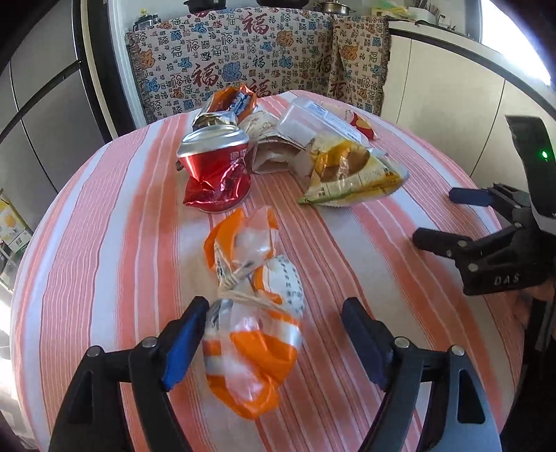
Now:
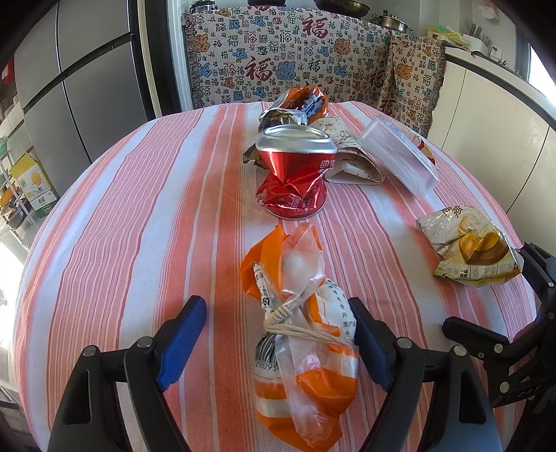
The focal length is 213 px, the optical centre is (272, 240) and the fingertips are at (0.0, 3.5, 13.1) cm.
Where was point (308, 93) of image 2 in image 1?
[236, 91]
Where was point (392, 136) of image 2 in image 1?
[309, 115]
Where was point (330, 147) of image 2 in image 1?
[240, 138]
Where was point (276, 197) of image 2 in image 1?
[193, 195]
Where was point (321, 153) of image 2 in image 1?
[229, 146]
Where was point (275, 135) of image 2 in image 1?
[193, 140]
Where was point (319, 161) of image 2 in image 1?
[228, 154]
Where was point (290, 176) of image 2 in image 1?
[204, 174]
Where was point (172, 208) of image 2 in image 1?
[123, 222]
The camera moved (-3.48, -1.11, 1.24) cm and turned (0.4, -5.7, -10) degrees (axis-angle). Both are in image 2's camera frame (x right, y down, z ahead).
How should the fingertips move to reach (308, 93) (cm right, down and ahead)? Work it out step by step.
In image 1: (236, 91)
Lens distortion: too large to triangulate
Depth by eye ≈ 21.0 cm
Right of the camera ≈ 4.3 cm
Down from the camera ≈ -17.9 cm
Offset = (right, down, depth) - fingertips = (4.3, -17.9, 21.0) - (0.0, 3.5, 13.1) = (4.3, -21.4, 7.9) cm
If I closed now, would that point be between the fingertips? no
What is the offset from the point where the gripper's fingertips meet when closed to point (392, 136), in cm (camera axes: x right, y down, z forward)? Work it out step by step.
In image 1: (309, 115)
Lens distortion: too large to triangulate
Depth by eye ≈ 15.5 cm
Right of the camera ≈ 10.9 cm
Down from the camera ≈ -9.6 cm
Offset = (right, down, depth) - fingertips = (10.9, -9.6, 15.5) - (0.0, 3.5, 13.1) = (10.9, -13.1, 2.4) cm
If I closed now, would that point be between the fingertips? no
